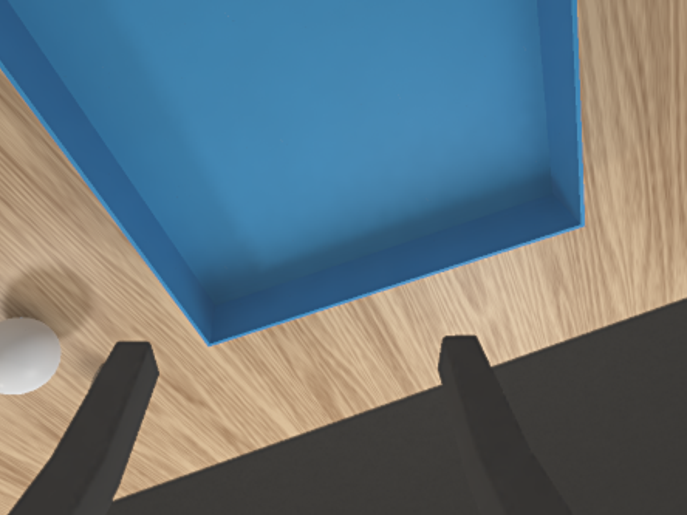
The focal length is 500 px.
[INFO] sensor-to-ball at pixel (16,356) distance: 337 millimeters
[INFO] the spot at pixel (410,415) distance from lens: 2006 millimeters
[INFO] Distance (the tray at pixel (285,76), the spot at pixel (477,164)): 140 millimeters
